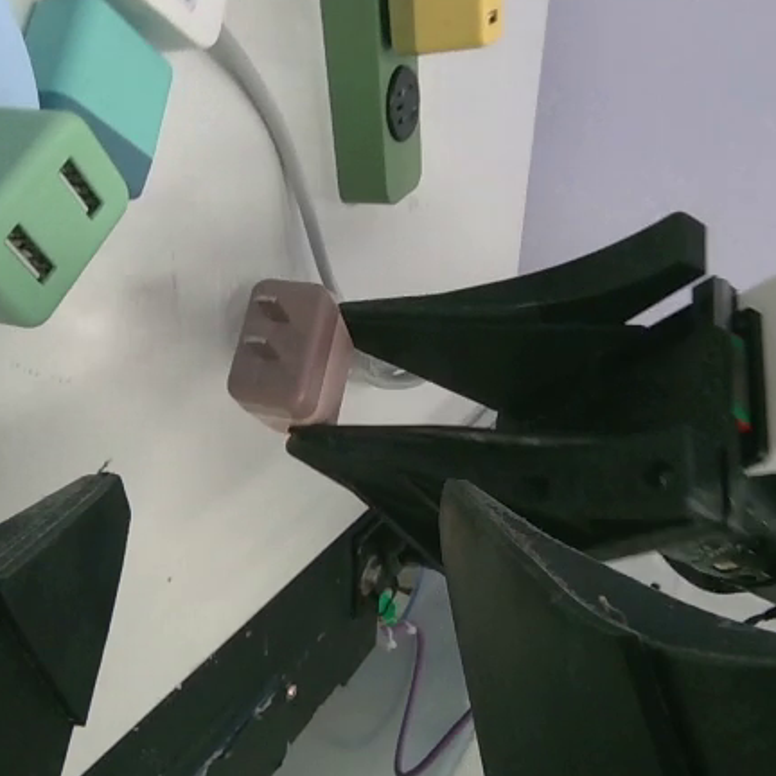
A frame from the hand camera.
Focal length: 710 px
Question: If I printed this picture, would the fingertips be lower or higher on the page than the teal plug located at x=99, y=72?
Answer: The fingertips are lower in the picture.

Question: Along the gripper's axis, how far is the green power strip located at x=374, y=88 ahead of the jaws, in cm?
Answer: The green power strip located at x=374, y=88 is 24.8 centimeters ahead.

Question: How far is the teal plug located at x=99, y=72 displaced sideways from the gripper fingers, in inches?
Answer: 2.1 inches left, approximately.

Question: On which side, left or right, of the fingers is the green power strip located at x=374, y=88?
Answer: The green power strip located at x=374, y=88? right.

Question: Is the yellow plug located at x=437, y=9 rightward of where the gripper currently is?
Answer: Yep

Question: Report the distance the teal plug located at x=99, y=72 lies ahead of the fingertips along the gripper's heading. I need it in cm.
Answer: Estimated 11.4 centimeters.

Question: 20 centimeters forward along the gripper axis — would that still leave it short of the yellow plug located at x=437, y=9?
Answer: Yep

